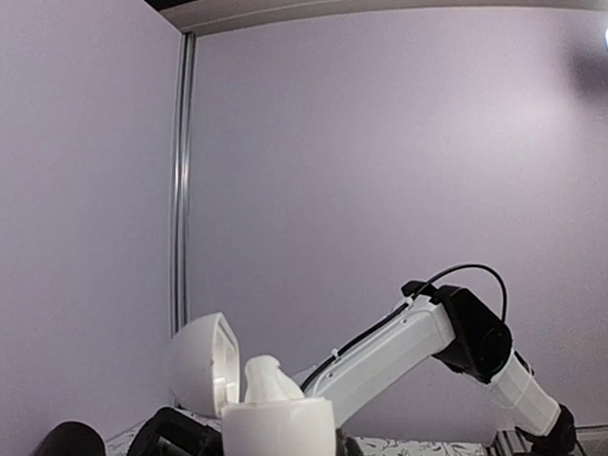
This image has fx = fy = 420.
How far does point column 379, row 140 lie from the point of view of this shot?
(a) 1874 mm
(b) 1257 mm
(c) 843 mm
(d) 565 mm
c
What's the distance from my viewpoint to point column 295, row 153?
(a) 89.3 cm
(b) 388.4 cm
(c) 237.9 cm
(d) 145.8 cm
a
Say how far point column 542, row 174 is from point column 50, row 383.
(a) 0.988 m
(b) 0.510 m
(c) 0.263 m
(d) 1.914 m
a
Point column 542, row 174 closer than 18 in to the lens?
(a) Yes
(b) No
b
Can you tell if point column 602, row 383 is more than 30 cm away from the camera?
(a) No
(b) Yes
b
